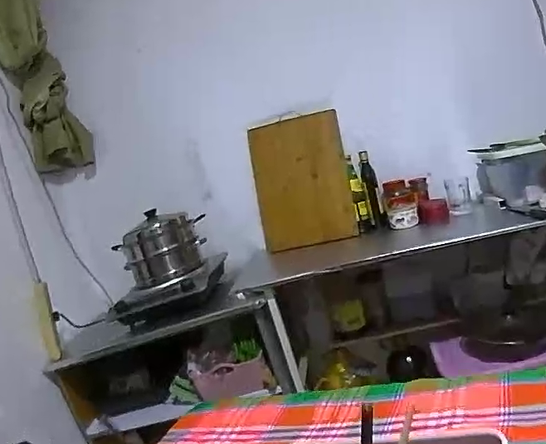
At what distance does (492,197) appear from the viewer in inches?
63.96

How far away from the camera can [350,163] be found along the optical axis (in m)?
1.74

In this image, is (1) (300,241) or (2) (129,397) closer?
(2) (129,397)

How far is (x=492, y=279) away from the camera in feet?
5.22

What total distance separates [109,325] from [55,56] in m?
1.08

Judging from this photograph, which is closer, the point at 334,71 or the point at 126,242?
the point at 126,242

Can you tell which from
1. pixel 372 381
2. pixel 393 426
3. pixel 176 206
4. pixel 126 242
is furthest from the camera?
pixel 176 206

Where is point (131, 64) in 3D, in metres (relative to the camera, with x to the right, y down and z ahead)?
(-0.538, -0.609, 1.814)

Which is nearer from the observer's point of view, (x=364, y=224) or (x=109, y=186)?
(x=364, y=224)

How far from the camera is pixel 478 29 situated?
1.63 m

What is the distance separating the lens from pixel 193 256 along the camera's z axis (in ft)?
5.21

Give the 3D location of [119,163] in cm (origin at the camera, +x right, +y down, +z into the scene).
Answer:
(-57.7, -24.2, 186.5)

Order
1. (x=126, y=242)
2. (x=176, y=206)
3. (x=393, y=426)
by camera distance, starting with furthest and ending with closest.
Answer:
(x=176, y=206) > (x=126, y=242) > (x=393, y=426)

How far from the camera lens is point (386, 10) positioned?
167.5 cm

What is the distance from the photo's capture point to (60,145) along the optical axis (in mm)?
1759

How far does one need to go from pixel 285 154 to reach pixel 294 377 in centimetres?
75.5

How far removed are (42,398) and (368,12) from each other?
1.64 m

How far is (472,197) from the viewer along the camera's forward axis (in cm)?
167.7

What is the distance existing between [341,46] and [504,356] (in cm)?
116.6

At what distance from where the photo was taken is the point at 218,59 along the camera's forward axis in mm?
1780

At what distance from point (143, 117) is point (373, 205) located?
89.2 cm

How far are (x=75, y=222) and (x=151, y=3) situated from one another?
0.86 metres

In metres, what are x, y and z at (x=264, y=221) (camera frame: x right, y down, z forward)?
(-0.031, -0.004, 1.801)
